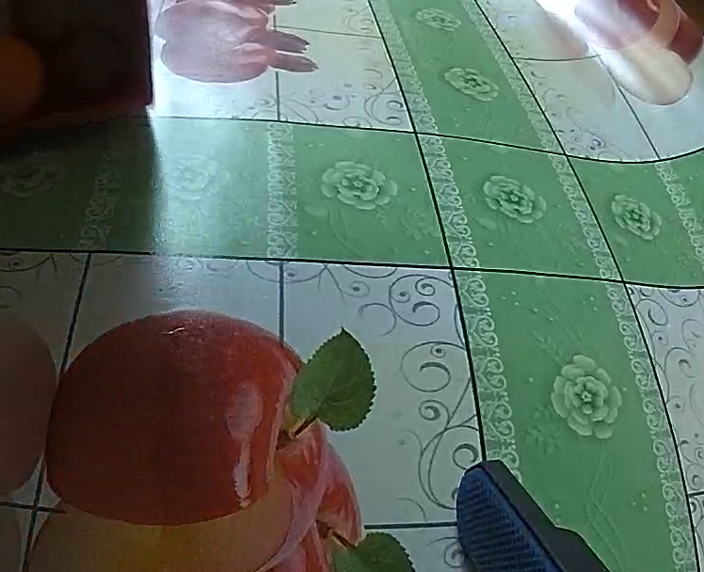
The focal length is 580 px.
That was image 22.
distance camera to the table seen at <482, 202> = 17.8cm
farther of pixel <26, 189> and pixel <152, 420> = Pixel <26, 189>
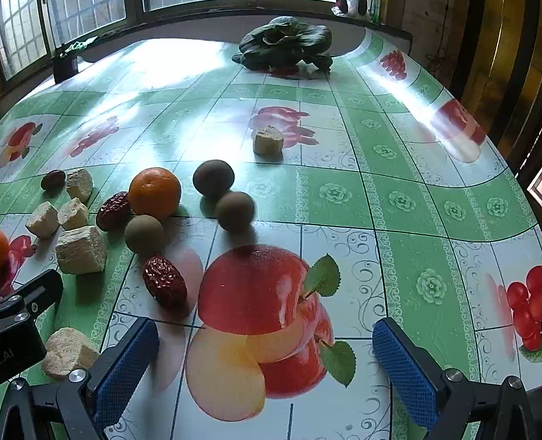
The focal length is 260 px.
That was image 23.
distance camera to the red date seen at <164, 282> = 10.5cm
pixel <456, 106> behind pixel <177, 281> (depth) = 10.2cm
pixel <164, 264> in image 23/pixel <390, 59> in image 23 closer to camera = Pixel <164, 264> in image 23
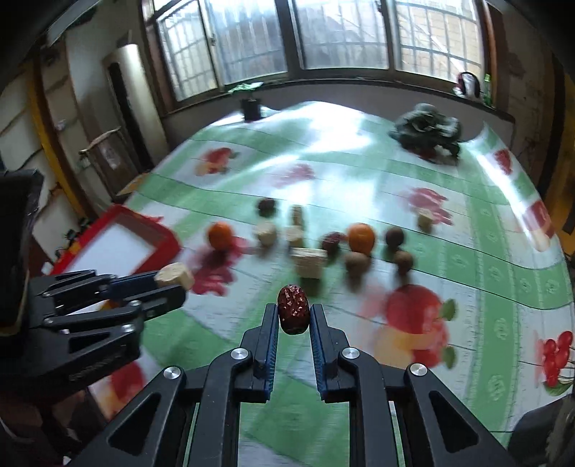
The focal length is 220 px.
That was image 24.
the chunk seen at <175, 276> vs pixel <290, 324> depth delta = 4.1cm
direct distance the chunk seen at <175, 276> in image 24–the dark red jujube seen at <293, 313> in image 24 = 9.9cm
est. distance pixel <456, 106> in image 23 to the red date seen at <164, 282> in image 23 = 32.2cm
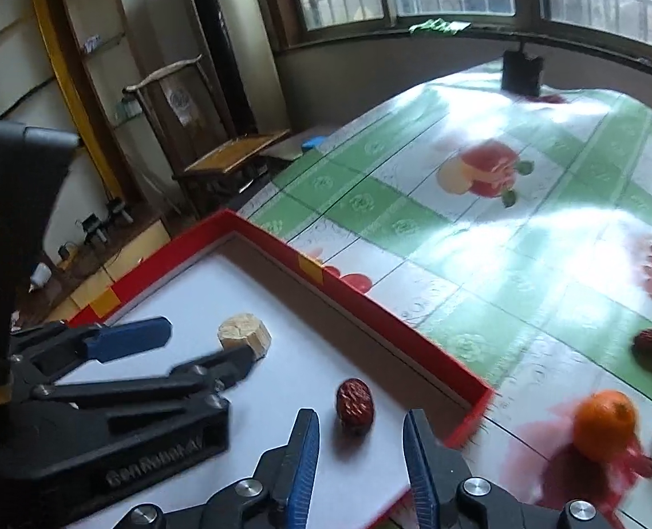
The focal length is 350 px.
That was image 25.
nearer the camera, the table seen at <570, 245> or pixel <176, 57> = The table seen at <570, 245>
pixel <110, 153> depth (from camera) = 156.4cm
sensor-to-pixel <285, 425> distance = 16.3cm
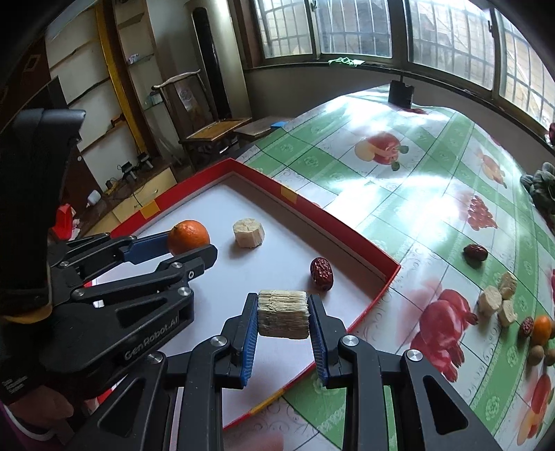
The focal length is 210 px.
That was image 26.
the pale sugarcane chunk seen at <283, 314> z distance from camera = 10.4cm
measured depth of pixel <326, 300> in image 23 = 12.0cm
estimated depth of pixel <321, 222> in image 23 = 15.4cm
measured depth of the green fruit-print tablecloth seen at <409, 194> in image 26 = 24.0cm
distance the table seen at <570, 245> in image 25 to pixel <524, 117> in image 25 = 18.3cm
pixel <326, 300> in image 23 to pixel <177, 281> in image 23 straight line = 7.3cm
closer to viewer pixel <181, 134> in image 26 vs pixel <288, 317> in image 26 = Pixel <288, 317> in image 26
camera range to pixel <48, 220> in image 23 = 13.5cm
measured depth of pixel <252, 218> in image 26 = 23.5cm
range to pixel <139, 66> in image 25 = 146.5cm
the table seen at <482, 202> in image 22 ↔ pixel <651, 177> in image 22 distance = 8.7cm
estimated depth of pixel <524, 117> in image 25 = 32.4cm
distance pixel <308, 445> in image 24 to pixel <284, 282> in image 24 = 14.6cm
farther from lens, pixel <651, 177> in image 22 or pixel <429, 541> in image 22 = Pixel <651, 177> in image 22
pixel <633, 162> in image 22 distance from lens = 21.1cm
